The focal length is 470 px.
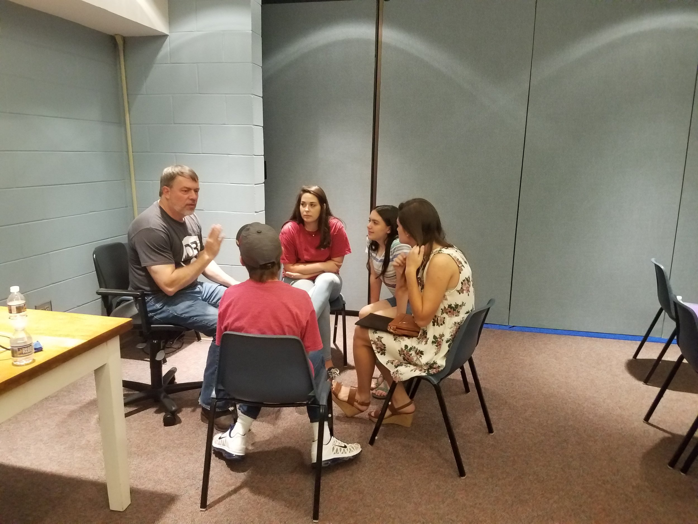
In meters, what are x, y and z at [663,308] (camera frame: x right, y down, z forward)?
(1.99, 0.30, 2.99)

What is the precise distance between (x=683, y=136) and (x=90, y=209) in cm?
402

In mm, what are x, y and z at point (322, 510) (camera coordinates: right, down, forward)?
(-99, 936, 1784)

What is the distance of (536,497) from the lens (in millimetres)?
1875

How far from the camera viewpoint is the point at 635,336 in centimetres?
361

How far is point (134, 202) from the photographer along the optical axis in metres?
3.40

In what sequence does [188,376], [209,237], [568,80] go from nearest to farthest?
[209,237]
[188,376]
[568,80]

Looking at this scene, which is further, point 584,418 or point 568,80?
point 568,80

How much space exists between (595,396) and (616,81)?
216 cm

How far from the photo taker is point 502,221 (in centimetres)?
362

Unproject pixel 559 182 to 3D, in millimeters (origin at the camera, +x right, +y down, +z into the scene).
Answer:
(1556, -585, 3490)

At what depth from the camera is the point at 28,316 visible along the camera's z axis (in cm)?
171

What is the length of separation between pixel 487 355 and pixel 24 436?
8.75 ft

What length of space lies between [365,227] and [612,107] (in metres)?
1.96

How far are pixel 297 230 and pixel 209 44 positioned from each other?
4.49 ft

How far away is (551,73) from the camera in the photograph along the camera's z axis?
336cm

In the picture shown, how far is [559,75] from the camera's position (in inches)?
132

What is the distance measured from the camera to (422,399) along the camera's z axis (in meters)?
2.64

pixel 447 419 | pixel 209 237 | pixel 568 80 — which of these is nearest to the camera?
pixel 447 419

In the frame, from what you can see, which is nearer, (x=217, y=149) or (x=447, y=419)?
(x=447, y=419)

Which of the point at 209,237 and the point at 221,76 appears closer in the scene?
the point at 209,237

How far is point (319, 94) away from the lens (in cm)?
367

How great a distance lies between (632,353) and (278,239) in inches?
111
